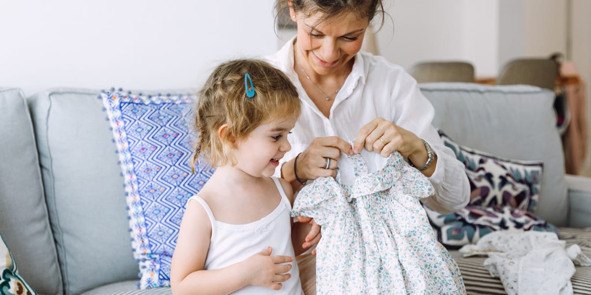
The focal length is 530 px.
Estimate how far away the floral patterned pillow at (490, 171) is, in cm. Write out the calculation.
Opposite edges: (438, 133), (544, 166)
Actual span ≈ 39.4 cm
Apparent span = √((544 - 438)² + (166 - 133)²) = 111 px
Depth = focal length · actual span / apparent span = 530 · 39.4 / 111 = 188.1 cm
